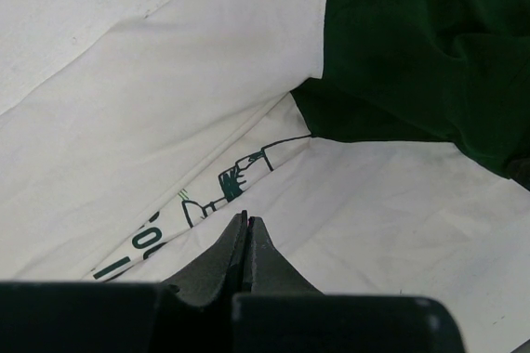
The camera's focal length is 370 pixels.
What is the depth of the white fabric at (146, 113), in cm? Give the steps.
Real size: about 10.5 cm
Edges: (94, 44), (193, 176)
Apparent size = sqrt((193 - 94)^2 + (176 - 44)^2) = 165 px
Distance = focal length * real size / apparent size = 370 * 10.5 / 165 = 23.5 cm
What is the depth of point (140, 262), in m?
0.264
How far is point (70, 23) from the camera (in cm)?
23.1
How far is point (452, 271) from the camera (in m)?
0.286
